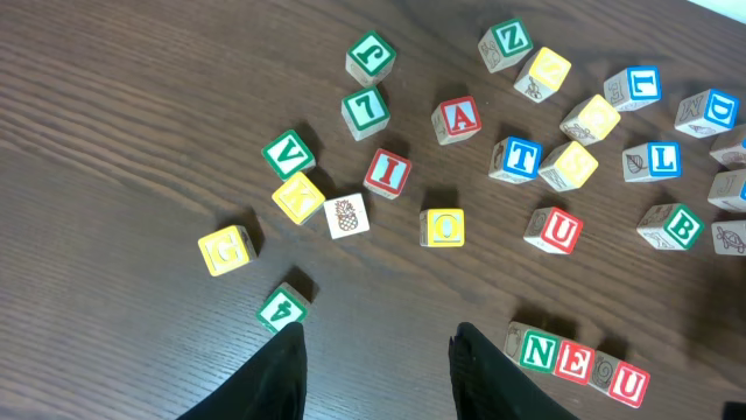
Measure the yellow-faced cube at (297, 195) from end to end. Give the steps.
Physical span ≈ 3.1 cm
Opposite edges: (285, 183), (313, 213)
Apparent span = √((313 − 285)² + (213 − 183)²) = 41 px
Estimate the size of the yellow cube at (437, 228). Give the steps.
Physical span ≈ 3.4 cm
Opposite edges: (421, 228), (464, 228)
Apparent span = 464 − 421 = 43 px
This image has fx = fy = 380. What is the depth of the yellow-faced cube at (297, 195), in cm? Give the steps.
Depth = focal length × physical span ÷ apparent span = 380 × 3.1 ÷ 41 = 28.7 cm
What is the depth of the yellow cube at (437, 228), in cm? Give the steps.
Depth = focal length × physical span ÷ apparent span = 380 × 3.4 ÷ 43 = 30.0 cm
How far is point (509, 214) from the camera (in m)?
0.338
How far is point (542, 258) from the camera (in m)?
0.338
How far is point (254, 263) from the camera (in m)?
0.313
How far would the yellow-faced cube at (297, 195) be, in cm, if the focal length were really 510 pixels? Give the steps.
Depth = focal length × physical span ÷ apparent span = 510 × 3.1 ÷ 41 = 38.6 cm
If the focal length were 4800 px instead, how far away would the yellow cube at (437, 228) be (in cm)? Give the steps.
Depth = focal length × physical span ÷ apparent span = 4800 × 3.4 ÷ 43 = 379.5 cm
